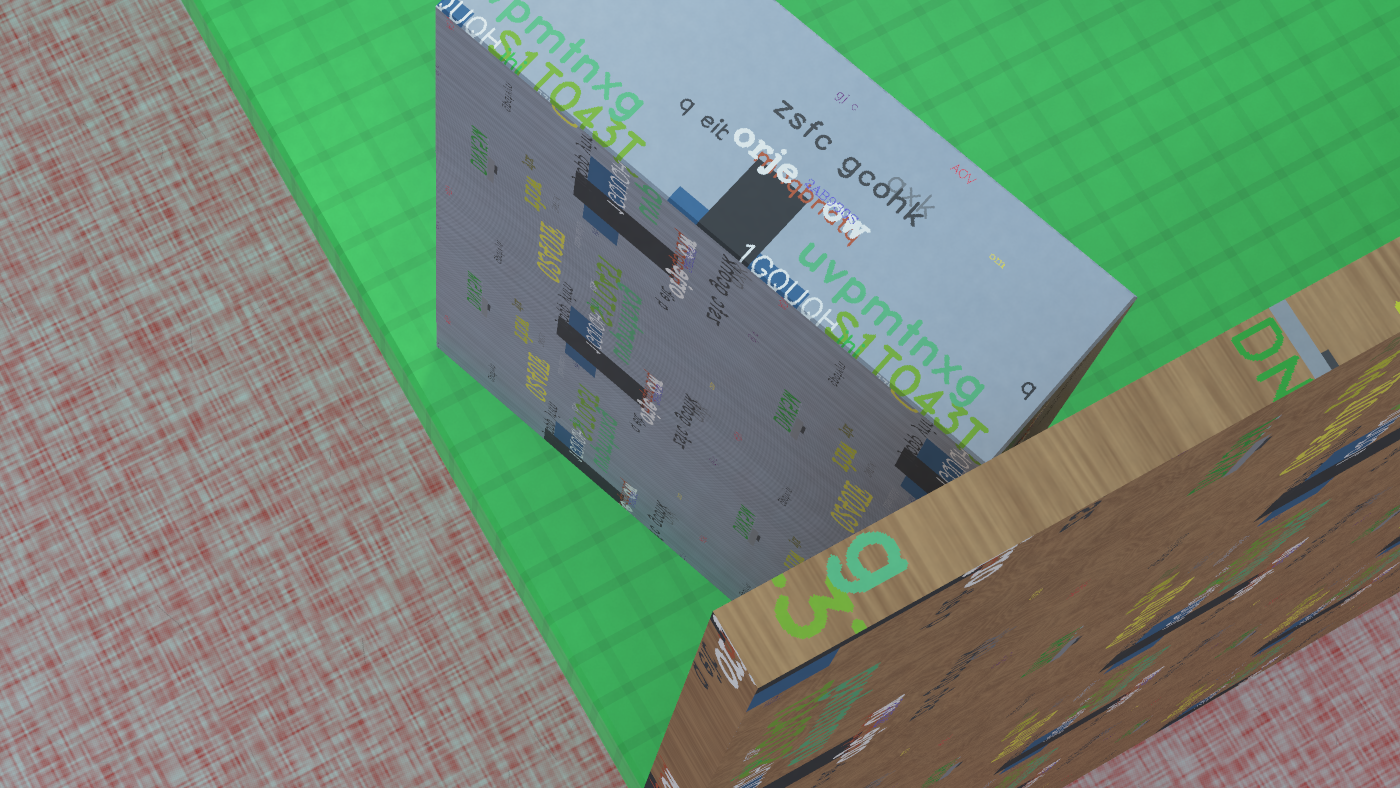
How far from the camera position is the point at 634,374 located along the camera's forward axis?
2.660 ft

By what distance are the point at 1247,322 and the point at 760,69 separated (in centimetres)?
13.7

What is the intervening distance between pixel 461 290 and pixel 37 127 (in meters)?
1.035

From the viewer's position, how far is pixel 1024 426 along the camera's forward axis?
0.676 m

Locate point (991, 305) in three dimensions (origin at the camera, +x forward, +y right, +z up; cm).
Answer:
(68.4, 7.1, 2.2)

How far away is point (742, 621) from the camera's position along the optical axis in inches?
24.49

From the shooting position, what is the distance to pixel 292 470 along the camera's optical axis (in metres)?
1.773

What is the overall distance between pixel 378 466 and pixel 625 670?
0.886m

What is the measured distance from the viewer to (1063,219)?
977 mm

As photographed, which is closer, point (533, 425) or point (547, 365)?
point (547, 365)

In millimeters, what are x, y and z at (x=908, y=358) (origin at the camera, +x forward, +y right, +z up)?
(678, 51, 9)

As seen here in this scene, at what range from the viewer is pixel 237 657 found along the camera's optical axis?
1.733 meters

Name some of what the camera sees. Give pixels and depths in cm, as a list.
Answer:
- box (737,272): 68.9 cm

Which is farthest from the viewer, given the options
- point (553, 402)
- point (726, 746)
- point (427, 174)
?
point (427, 174)

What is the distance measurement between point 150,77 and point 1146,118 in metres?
1.009

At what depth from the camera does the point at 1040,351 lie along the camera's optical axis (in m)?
0.681

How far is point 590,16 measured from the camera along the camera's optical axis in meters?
0.699
